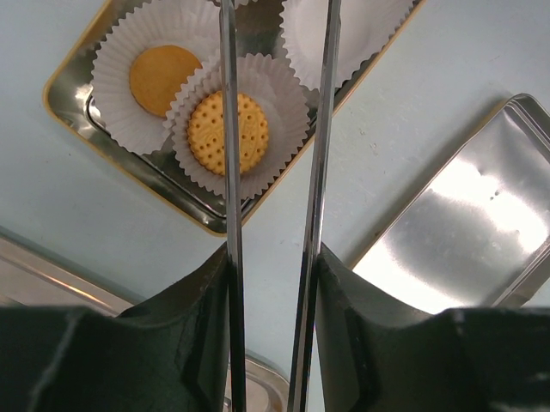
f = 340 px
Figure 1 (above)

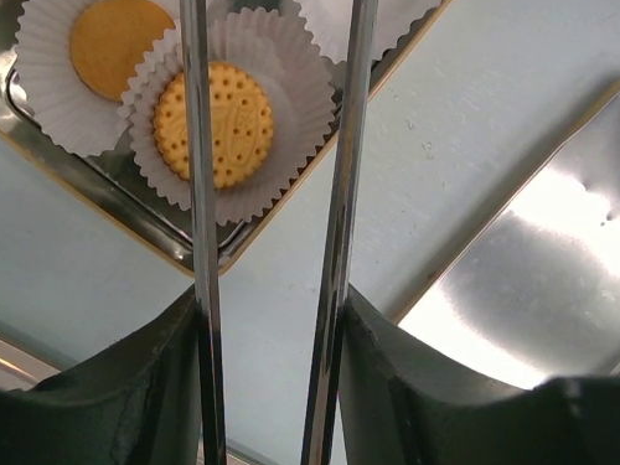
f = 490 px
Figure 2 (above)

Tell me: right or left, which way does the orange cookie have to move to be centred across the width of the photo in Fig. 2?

Right.

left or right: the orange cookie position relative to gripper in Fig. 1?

Left.

